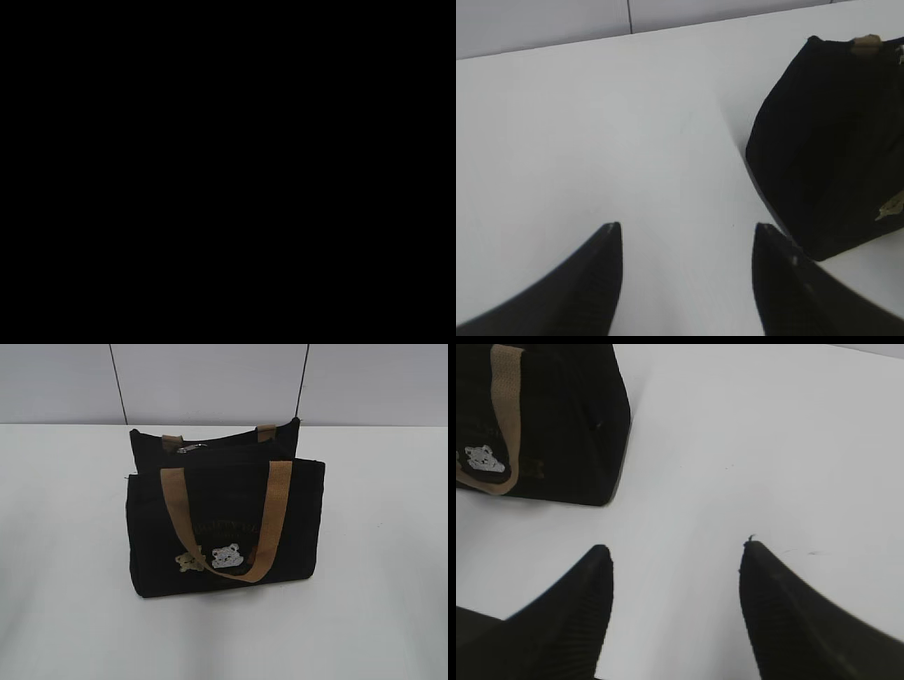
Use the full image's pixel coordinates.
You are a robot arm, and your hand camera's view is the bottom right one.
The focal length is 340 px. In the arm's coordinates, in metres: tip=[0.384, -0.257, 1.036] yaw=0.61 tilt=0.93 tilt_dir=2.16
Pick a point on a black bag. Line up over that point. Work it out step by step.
Black bag: at (561, 421)
Going straight down, the gripper lands at: (667, 651)
Offset right in the picture ≈ -0.107 m
Offset up in the picture ≈ 0.198 m
Picture right, in the arm's axes = (cos(yaw), sin(yaw)) = (cos(0.61), sin(0.61)) = (0.820, 0.573)
Picture up, in the arm's axes = (-sin(yaw), cos(yaw)) = (-0.573, 0.820)
Move = offset right * picture right + offset up * picture up = -0.107 * (0.820, 0.573) + 0.198 * (-0.573, 0.820) = (-0.201, 0.101) m
Goal = tip + move = (0.384, -0.257) + (-0.201, 0.101) = (0.183, -0.156) m
Length of the move = sqrt((-0.201)^2 + 0.101^2) = 0.225 m
Lined up already (within 0.02 m)? 0.225 >= 0.02, so no
